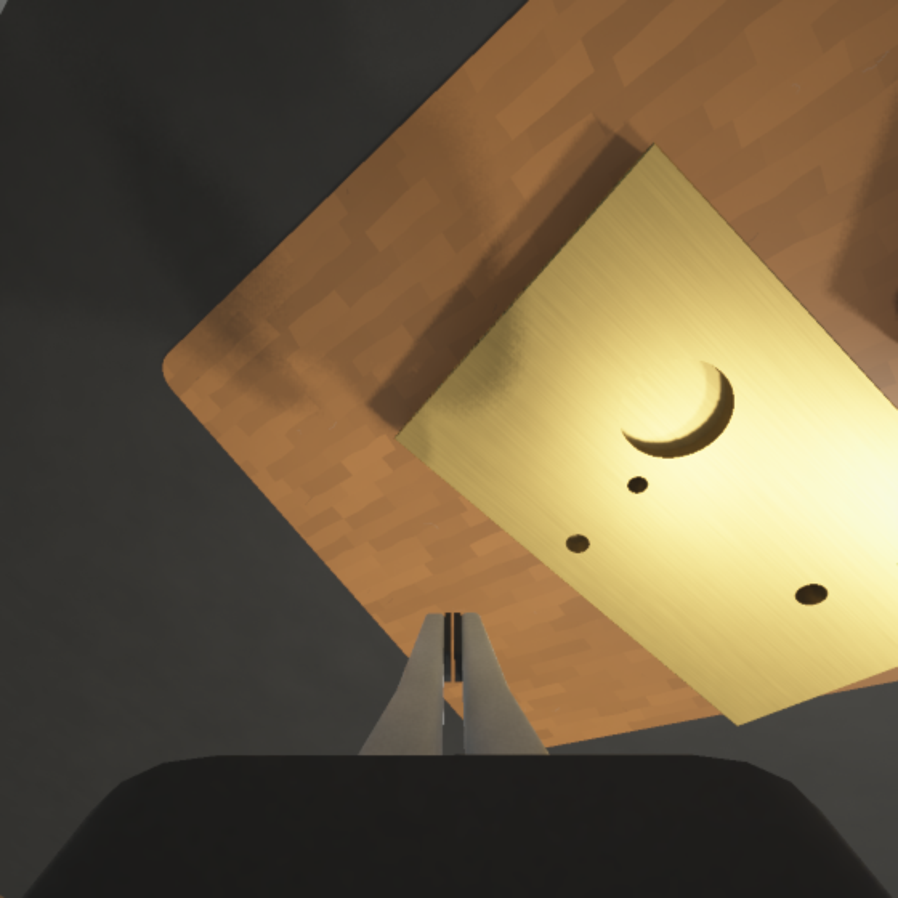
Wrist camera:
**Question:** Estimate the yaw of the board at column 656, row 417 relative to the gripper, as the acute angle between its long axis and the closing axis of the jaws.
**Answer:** 40 degrees

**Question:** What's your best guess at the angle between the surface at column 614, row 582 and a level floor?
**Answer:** 0 degrees

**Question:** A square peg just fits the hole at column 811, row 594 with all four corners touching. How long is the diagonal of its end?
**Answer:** 0.01 m

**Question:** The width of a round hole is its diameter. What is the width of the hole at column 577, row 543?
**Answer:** 0.01 m

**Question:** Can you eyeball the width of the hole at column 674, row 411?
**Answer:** 0.04 m

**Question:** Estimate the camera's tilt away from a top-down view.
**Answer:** 28 degrees

